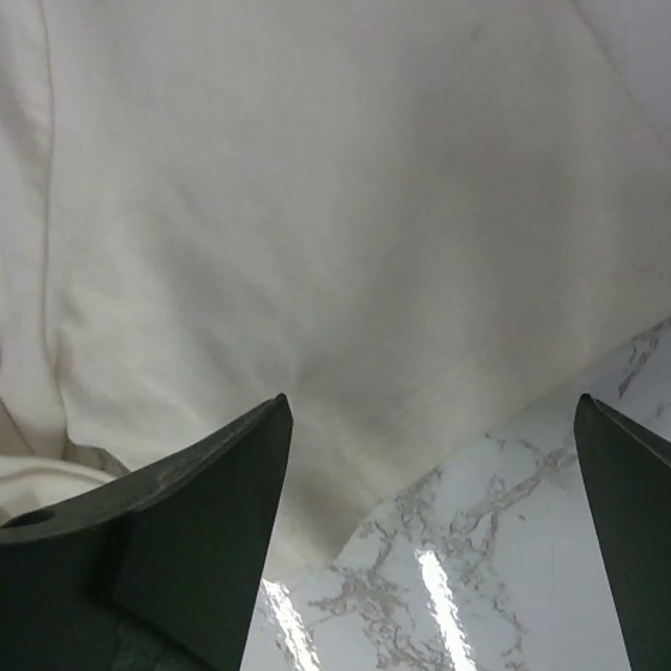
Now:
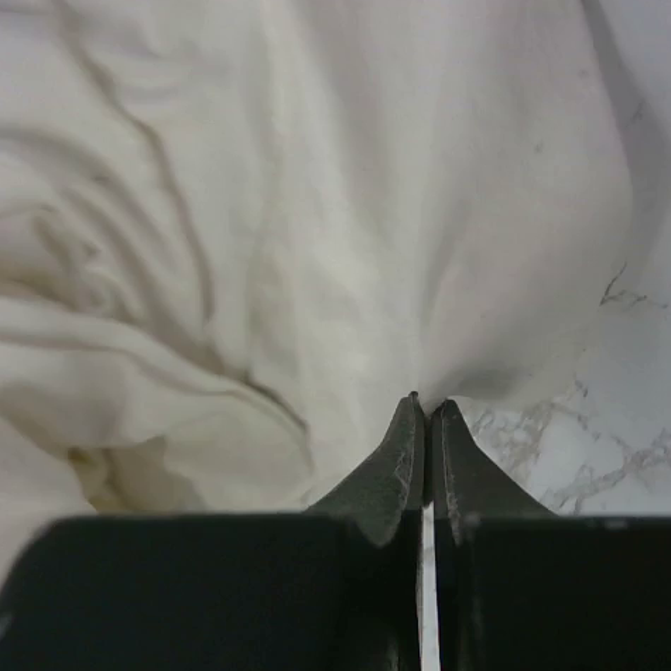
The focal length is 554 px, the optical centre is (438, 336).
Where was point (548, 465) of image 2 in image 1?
[452, 484]
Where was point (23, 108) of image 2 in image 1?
out of view
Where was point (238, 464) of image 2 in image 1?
hidden
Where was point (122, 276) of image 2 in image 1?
out of view
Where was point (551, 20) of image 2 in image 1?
out of view
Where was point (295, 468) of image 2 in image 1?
hidden
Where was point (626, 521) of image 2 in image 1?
on the gripper
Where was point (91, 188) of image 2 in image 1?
out of view
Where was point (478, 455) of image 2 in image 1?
on the gripper
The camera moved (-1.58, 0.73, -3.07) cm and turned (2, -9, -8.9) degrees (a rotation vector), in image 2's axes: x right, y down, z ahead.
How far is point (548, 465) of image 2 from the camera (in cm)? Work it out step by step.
In image 1: (452, 484)
Lens distortion: small
With the camera's turn undone = (452, 484) rotated by (-2, 9, 8.9) degrees = (515, 514)
Disparity in y = 514 - 465 = 49 px
Pixels from centre = 514 - 336 = 178 px
Depth = (focal length * move down - pixels from centre * move ahead) / disparity = (554 * 0.73 - 178 * (-3.07)) / 49 = (404.42 - (-546.46)) / 49 = 950.88 / 49 = 19.4 cm
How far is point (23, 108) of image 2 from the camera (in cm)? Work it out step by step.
In image 1: out of view, so can't triangulate
Depth by eye: about 23.0 cm
